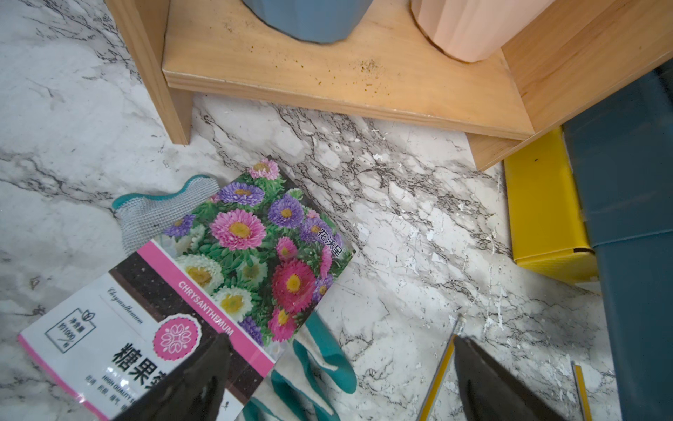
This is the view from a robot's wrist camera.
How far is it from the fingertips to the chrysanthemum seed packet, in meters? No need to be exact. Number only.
0.11
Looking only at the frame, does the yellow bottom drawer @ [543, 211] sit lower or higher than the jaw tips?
higher
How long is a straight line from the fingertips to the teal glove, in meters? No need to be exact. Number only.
0.09
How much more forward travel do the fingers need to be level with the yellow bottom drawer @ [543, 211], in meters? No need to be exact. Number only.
0.18
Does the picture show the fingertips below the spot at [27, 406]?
no
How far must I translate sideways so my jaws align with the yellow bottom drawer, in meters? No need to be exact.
right 0.23
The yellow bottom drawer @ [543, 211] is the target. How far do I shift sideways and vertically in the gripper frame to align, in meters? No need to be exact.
right 0.23 and down 0.03
